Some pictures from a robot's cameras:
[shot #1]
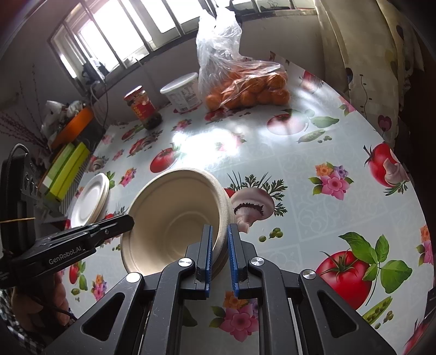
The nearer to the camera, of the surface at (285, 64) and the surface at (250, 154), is the surface at (250, 154).
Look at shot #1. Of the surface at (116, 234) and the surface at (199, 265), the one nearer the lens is the surface at (199, 265).
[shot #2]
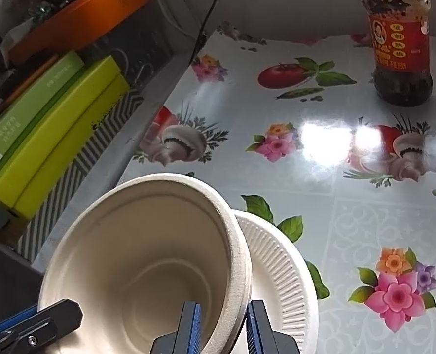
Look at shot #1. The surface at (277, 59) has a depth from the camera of 39.1 cm.
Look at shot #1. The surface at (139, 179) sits 32.6 cm from the camera.
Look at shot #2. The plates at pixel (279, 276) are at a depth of 17.8 cm.
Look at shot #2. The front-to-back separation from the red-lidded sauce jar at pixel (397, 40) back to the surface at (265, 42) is 24.0 cm.
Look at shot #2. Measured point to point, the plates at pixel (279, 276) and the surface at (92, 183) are 31.7 cm apart.
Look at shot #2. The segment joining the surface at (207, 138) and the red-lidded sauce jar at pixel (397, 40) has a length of 22.8 cm.
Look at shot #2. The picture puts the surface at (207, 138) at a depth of 34.4 cm.
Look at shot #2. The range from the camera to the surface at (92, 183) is 40.4 cm.
